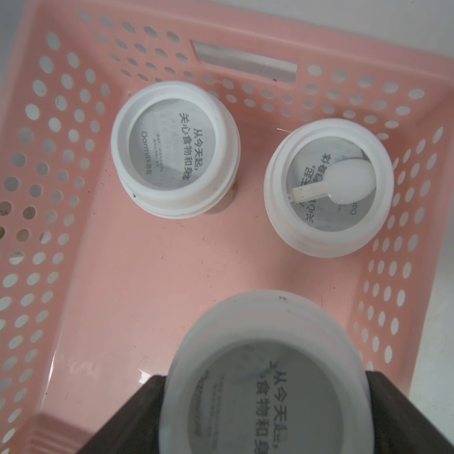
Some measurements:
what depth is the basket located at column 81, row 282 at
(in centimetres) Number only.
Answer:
21.9
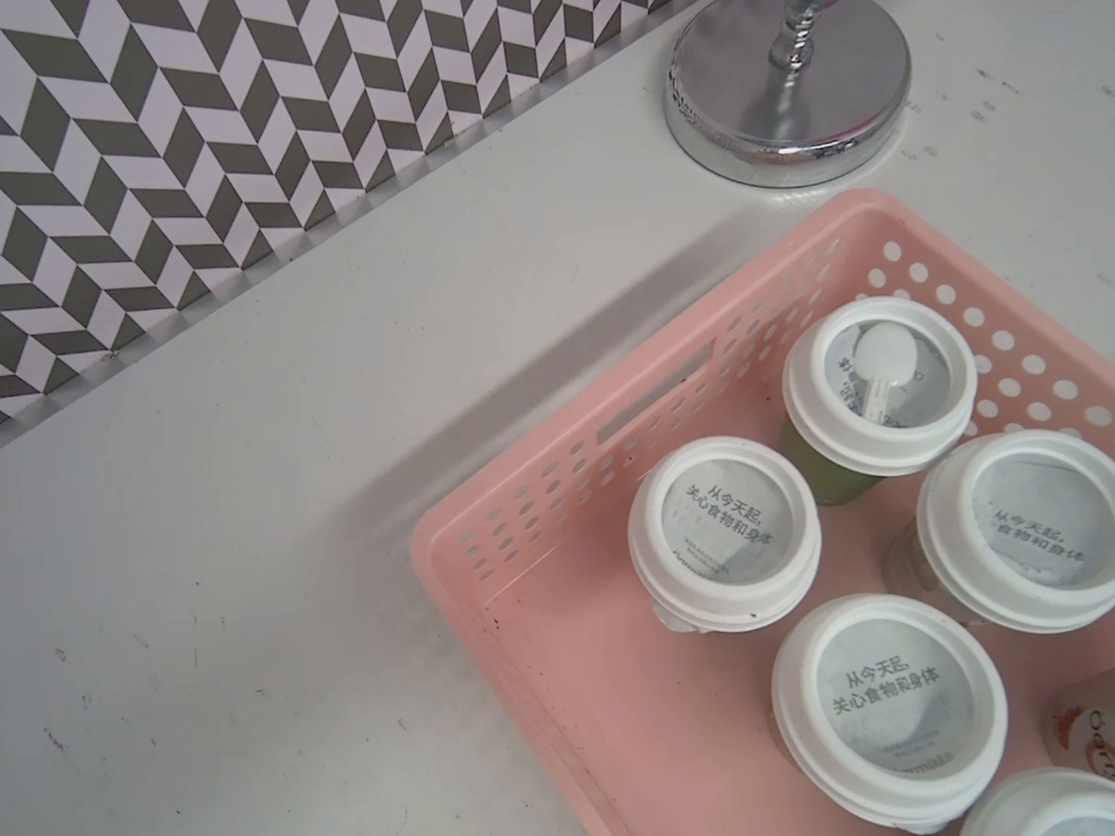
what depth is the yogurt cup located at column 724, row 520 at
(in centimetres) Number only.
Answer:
24.2
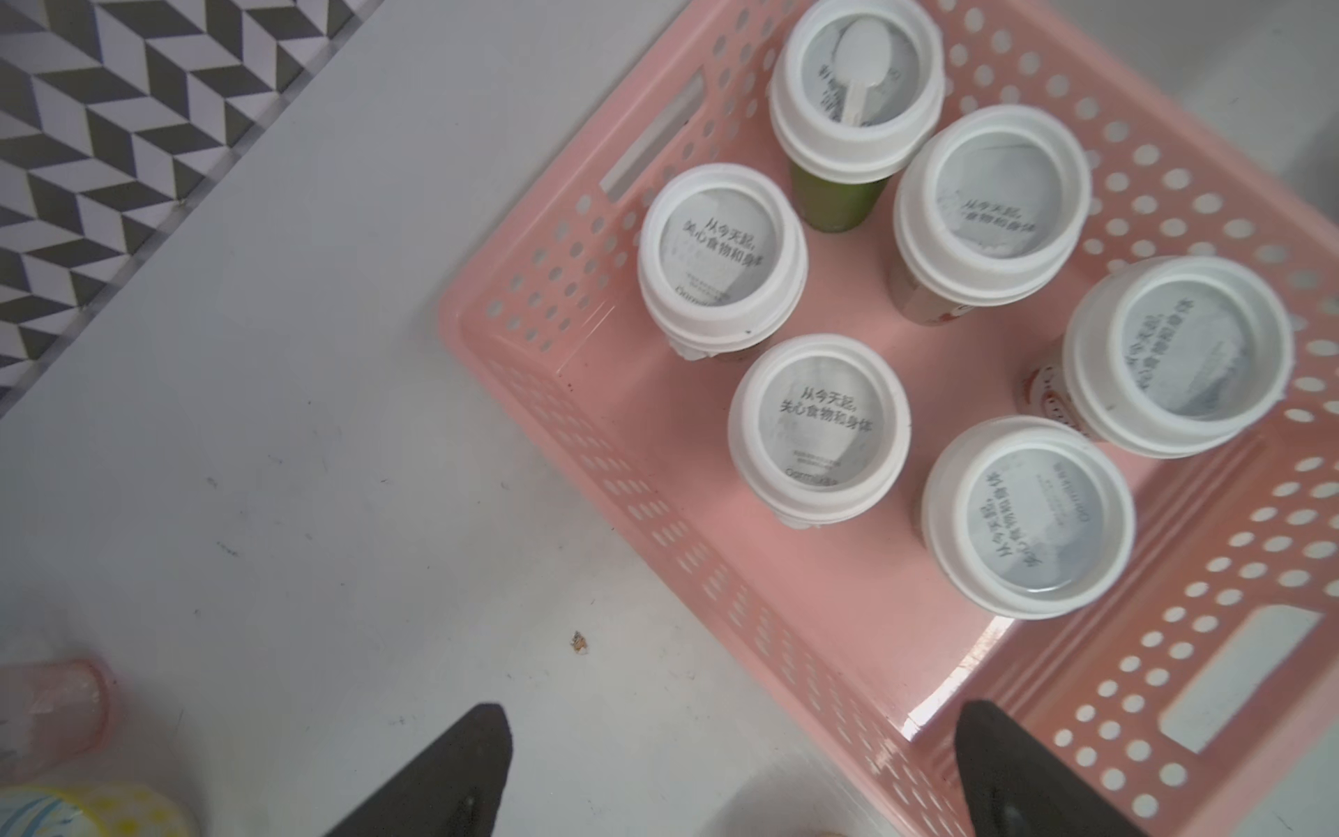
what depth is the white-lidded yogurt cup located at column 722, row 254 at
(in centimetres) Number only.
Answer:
20.2
